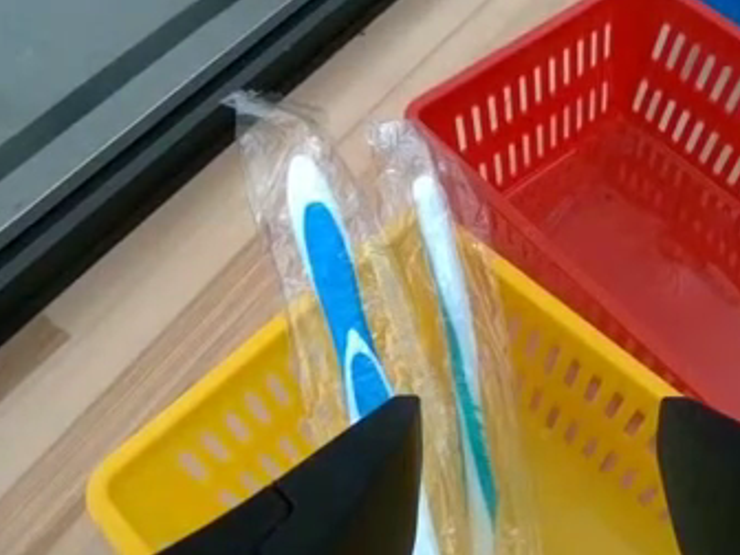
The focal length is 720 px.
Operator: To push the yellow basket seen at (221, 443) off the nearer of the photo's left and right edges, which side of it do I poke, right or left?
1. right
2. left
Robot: 1
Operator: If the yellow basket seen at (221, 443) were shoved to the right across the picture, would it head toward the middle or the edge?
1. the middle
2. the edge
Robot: 1
